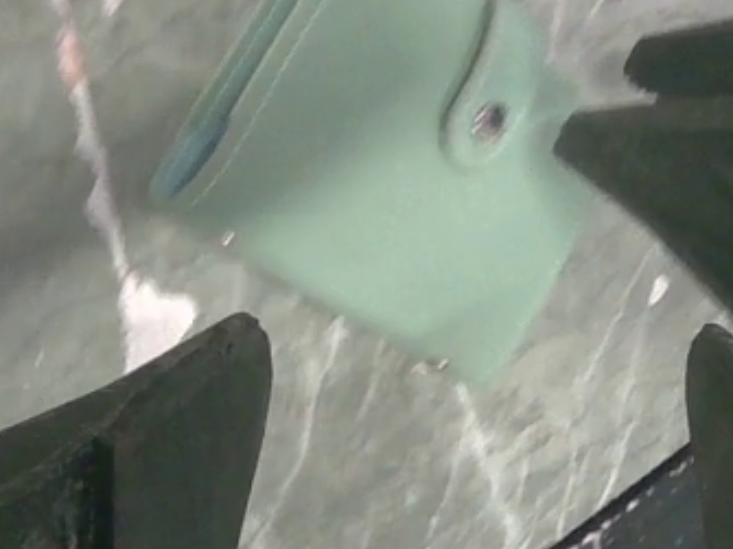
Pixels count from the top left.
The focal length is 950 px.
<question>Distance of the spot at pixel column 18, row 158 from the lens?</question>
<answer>17.5 cm</answer>
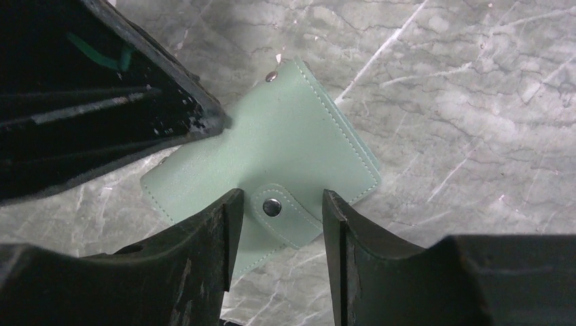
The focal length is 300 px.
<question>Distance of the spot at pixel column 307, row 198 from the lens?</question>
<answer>15.3 cm</answer>
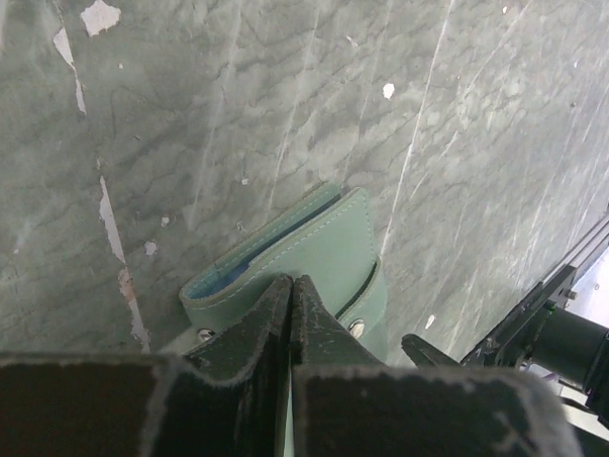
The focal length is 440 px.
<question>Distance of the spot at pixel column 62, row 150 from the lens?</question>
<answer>10.3 cm</answer>
